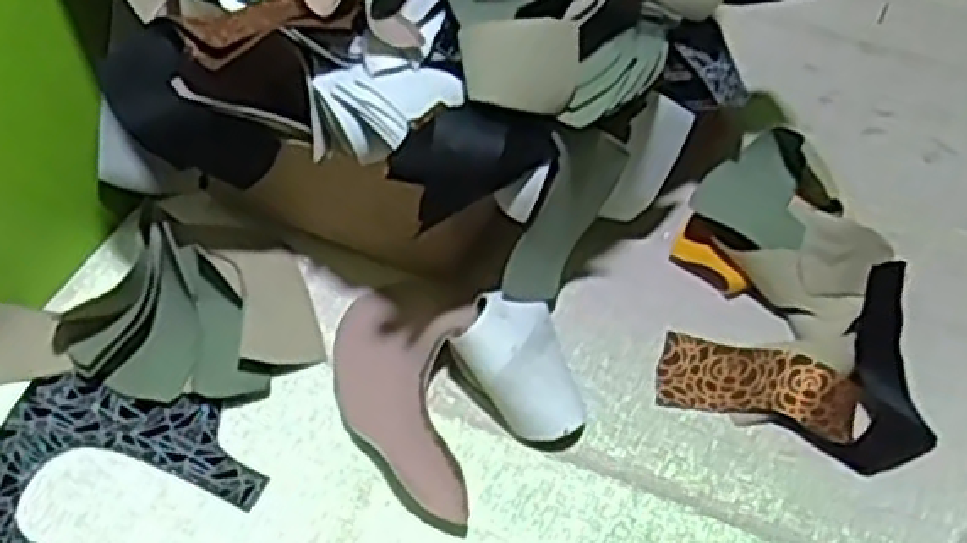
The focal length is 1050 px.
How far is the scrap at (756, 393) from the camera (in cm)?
65.6
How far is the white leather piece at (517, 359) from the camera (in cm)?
65.4
